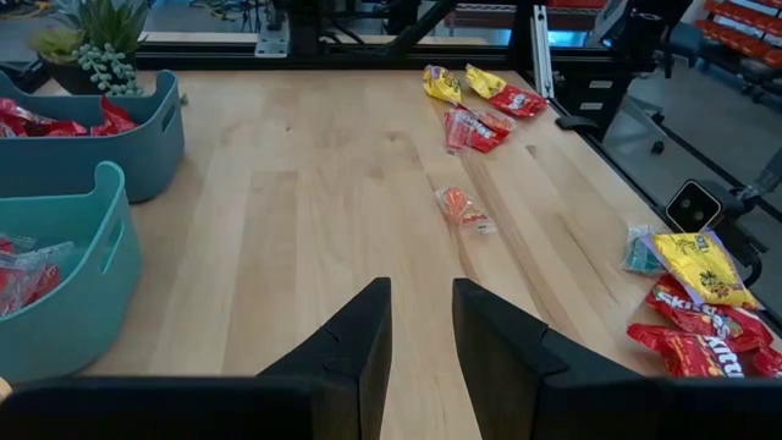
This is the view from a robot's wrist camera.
(1) Horizontally speaking, is the darker teal bin located at 47,164 right of the tool tip?
Solution: no
(2) What forward distance along the approach axis separates the fingertips from the darker teal bin located at 47,164? In centimeters, please.
Solution: 21.6
(3) Gripper vs the red candy packet located at 728,323 in the camera picture: move up or move down to point straight at it?
Solution: down
(4) my fingertips and the yellow candy packet located at 693,257, less than 20 centimeters apart?
Solution: no
(5) Would lining up on the red candy packet located at 728,323 mean heading right?
Solution: yes
